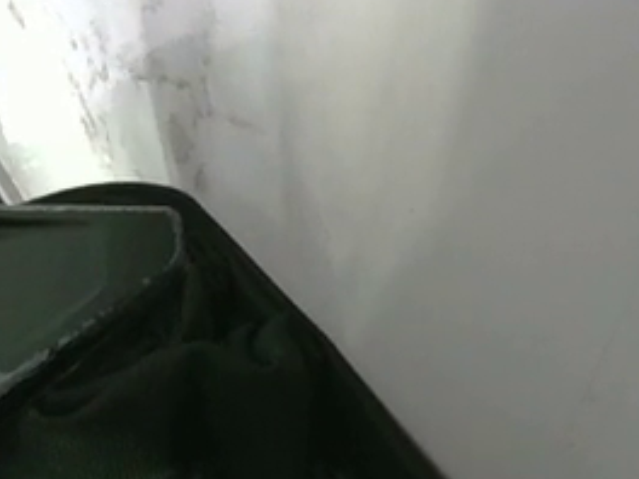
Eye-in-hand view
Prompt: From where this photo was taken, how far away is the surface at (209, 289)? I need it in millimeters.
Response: Somewhere near 140 mm.

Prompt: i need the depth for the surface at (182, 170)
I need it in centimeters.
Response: That's 15.5 cm.

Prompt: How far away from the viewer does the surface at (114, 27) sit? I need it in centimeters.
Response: I'd estimate 15.3 cm.

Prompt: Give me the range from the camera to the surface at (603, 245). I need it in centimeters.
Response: Somewhere near 6.9 cm.

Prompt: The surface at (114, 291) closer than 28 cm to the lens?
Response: Yes

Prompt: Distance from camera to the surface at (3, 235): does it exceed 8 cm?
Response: Yes

